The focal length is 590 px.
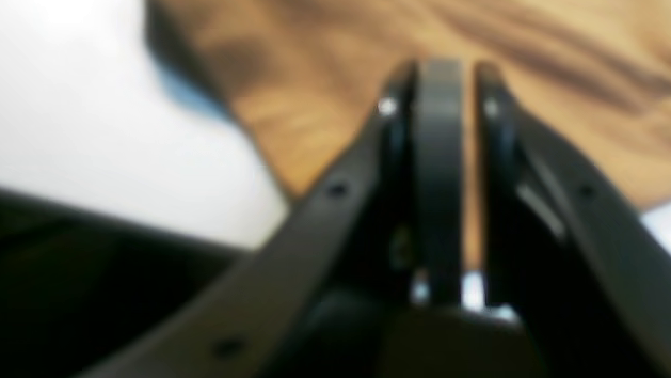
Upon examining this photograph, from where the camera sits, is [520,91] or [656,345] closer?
[656,345]

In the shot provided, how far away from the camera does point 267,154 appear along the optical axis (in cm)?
16.0

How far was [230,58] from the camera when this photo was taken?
16.2 cm

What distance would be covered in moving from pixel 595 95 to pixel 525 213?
0.107 m

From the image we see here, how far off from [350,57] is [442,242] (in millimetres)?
84

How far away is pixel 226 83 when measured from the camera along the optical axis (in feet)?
0.536

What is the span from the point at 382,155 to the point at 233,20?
88 mm

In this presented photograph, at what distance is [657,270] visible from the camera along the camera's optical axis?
0.202ft

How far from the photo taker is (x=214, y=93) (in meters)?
0.167

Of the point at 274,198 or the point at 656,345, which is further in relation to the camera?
the point at 274,198

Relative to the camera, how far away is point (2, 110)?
0.523ft

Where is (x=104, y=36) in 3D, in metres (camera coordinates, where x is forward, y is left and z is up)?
(0.170, 0.060, 0.041)

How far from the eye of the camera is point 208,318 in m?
0.066

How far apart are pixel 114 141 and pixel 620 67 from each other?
0.145m

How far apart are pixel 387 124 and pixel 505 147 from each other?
0.020 m

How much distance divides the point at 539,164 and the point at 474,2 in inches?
4.22

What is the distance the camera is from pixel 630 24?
18.1cm

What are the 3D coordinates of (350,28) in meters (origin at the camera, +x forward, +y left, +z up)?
(0.165, -0.005, 0.045)

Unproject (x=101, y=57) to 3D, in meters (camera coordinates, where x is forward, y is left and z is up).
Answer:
(0.168, 0.060, 0.035)

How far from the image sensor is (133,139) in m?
0.160
